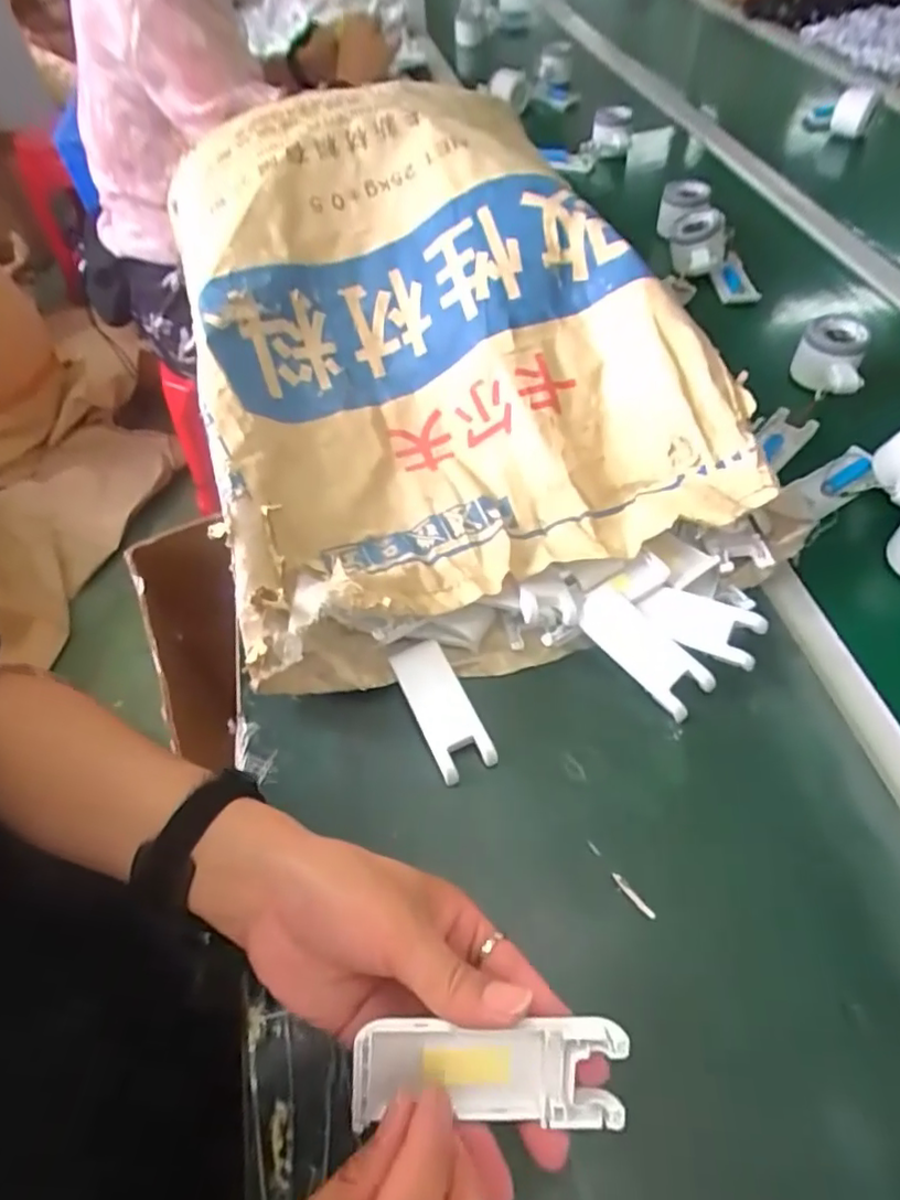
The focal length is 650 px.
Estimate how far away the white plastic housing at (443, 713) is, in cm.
45.7
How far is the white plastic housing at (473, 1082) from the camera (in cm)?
25.2
